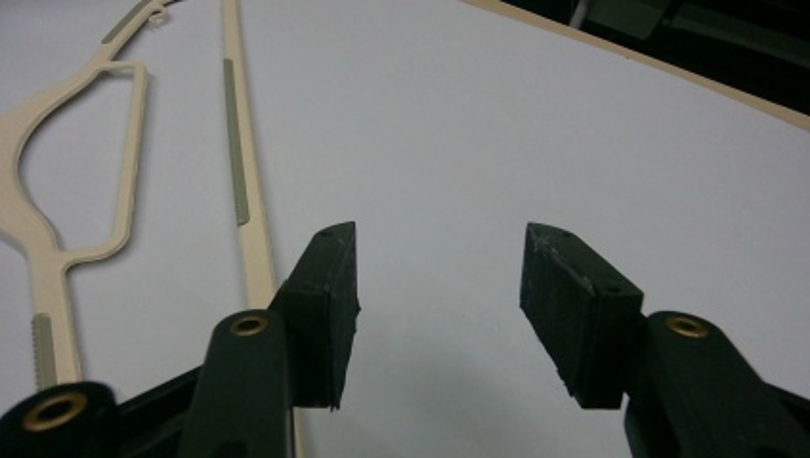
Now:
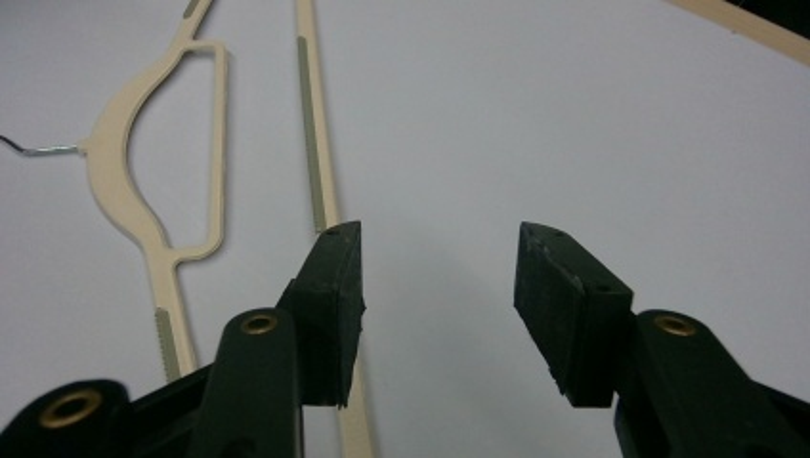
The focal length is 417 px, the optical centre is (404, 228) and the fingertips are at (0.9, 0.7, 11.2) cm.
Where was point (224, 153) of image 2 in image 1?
[138, 159]
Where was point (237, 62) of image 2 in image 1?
[159, 82]
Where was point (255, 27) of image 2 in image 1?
[180, 53]
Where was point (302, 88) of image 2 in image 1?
[228, 101]
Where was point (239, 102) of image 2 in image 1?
[158, 114]
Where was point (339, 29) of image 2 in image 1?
[266, 54]
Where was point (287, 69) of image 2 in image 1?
[212, 86]
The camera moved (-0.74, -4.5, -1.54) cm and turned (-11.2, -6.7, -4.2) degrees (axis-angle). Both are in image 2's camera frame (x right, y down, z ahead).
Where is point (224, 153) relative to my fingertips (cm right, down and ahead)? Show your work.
In image 1: (138, 159)
Lens distortion: small
Without the rotation = (138, 159) rotated by (11.2, 6.7, 4.2) degrees = (198, 61)
Disparity in y = 61 - 153 = -92 px
Pixels from centre = 61 - 228 = -167 px
Depth = (focal length * move down - pixels from centre * move ahead) / disparity = (417 * (-4.5) - (-167) * (-1.54)) / (-92) = (-1876.5 - 257.18) / (-92) = -2133.68 / (-92) = 23.2 cm
Right of the camera = (x - centre x) * depth / focal length = (224 - 404) * 23.2 / 417 = -10.0 cm
Down from the camera = (y - centre y) * depth / focal length = (153 - 228) * 23.2 / 417 = -4.2 cm
From the fingertips = (right, down, depth) - fingertips = (-10.0, -4.2, 23.2) - (0.9, 0.7, 11.2) = (-10.9, -4.9, 12.0) cm
Would closing now pinch that exact spot? no
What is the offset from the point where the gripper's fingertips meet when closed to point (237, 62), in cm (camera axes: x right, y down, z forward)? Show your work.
In image 1: (159, 82)
Lens distortion: small
Without the rotation = (159, 82) rotated by (11.2, 6.7, 4.2) degrees = (216, -22)
Disparity in y = -22 - 62 = -84 px
Pixels from centre = -22 - 228 = -250 px
Depth = (focal length * move down - pixels from centre * move ahead) / disparity = (417 * (-4.5) - (-250) * (-1.54)) / (-84) = (-1876.5 - 385) / (-84) = -2261.5 / (-84) = 26.9 cm
Right of the camera: about -10.8 cm
Down from the camera: about -10.9 cm
From the fingertips = (right, down, depth) - fingertips = (-10.8, -10.9, 26.9) - (0.9, 0.7, 11.2) = (-11.7, -11.6, 15.7) cm
Would closing now pinch that exact spot? no
